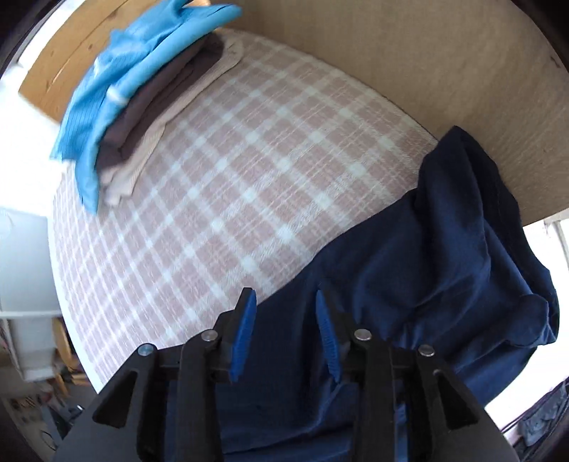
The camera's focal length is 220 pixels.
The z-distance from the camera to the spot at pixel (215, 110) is 23 cm.
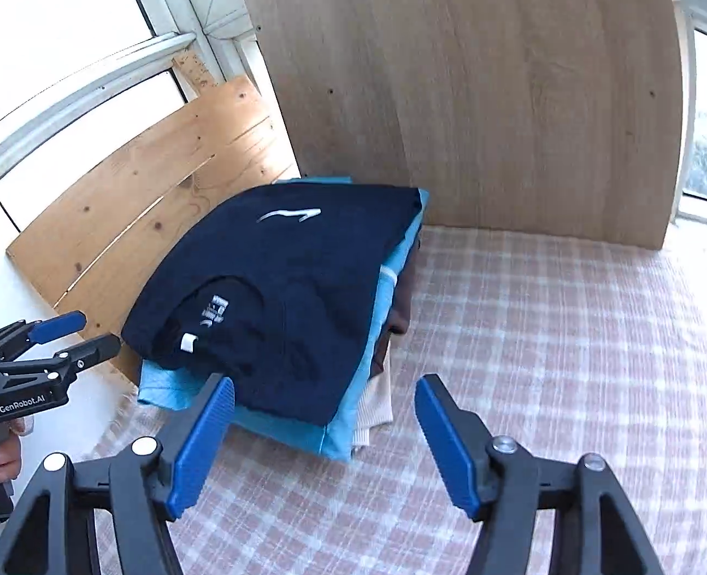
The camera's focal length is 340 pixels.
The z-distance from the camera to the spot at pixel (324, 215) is 34 cm.
